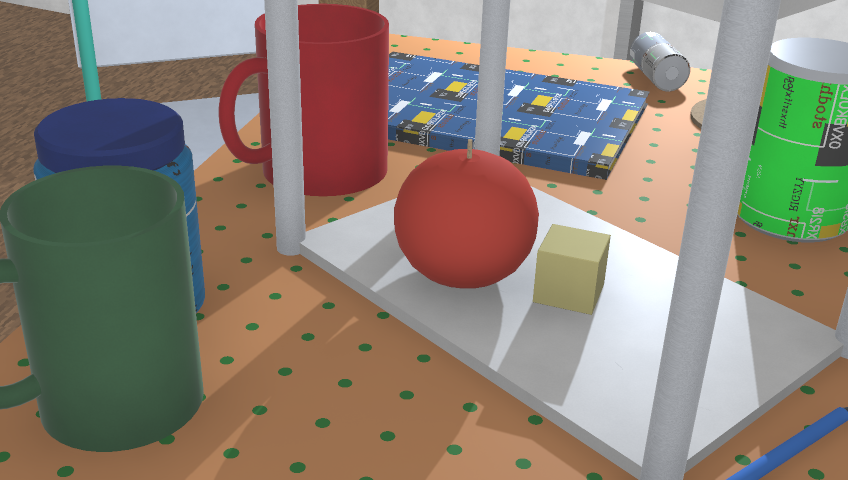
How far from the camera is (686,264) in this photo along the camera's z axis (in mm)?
365

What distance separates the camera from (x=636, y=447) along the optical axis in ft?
1.44

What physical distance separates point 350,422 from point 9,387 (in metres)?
0.15

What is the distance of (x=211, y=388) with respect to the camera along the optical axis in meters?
0.48

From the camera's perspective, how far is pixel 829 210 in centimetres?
60.8

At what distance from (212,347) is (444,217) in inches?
5.32

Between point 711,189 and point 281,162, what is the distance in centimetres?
28.1

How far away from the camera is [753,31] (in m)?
0.32

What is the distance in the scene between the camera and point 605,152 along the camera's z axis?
0.71 metres

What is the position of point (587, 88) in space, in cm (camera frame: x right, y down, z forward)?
(13.3, -12.4, 81.6)

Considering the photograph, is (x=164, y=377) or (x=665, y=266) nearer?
(x=164, y=377)

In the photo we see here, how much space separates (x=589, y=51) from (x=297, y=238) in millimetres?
2725

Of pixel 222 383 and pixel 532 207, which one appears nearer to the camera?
pixel 222 383

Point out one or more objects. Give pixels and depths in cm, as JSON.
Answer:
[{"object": "book", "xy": [531, 114], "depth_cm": 76.4}, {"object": "cube", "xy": [571, 268], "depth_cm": 52.1}]

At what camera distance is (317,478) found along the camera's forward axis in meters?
0.43

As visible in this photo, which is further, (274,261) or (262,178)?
(262,178)

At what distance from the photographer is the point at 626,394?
472 millimetres

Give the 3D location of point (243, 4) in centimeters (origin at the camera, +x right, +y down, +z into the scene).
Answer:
(-35.4, -46.2, 196.2)
